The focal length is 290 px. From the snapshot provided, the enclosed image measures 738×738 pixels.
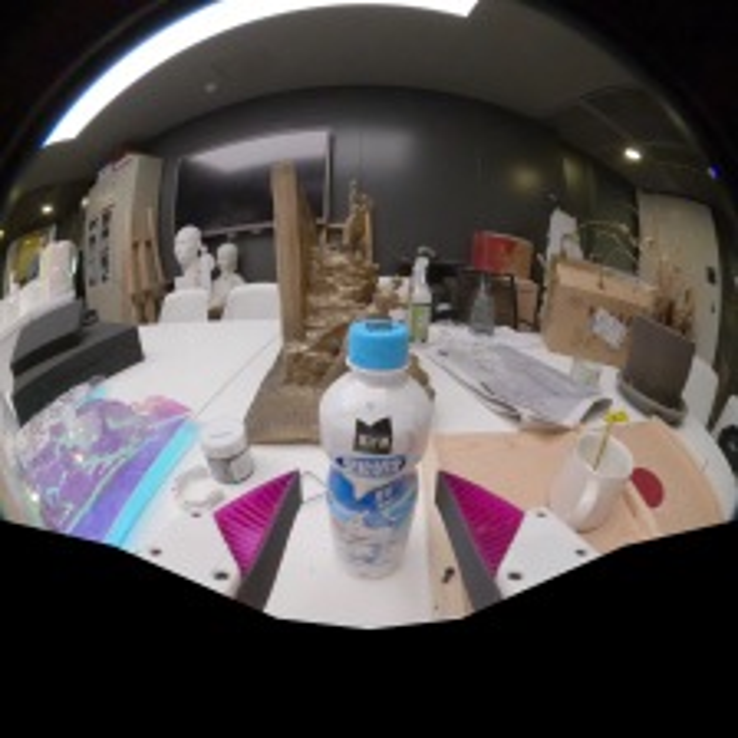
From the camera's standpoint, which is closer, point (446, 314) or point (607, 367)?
point (607, 367)

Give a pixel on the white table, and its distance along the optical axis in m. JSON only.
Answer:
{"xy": [373, 601], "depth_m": 0.172}

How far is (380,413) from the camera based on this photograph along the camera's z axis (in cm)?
13.2

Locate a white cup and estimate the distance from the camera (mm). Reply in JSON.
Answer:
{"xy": [594, 485], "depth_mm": 189}

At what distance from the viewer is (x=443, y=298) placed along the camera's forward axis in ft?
6.716

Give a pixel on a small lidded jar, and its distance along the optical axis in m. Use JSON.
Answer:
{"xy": [225, 453], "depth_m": 0.265}

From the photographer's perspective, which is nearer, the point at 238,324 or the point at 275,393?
the point at 275,393

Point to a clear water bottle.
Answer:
(373, 462)

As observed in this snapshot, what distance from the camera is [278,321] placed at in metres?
0.976

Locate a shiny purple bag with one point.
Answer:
(100, 462)

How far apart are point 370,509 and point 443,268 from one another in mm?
2265

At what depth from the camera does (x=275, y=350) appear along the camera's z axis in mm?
697

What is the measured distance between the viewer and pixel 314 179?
1.873 metres

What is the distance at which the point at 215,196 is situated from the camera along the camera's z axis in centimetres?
184.8

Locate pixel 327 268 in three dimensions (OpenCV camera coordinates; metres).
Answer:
(-0.076, -0.175, 0.486)

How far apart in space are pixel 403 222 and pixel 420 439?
2.317m

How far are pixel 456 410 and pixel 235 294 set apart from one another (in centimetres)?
131.4

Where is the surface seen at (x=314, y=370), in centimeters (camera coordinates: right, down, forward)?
(-8.8, 0.5, 44.6)

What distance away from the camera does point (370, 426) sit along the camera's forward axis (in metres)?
0.131

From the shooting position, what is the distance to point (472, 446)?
36.3 centimetres

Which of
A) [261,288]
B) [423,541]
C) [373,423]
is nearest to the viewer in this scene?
[373,423]

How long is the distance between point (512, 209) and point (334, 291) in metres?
2.399
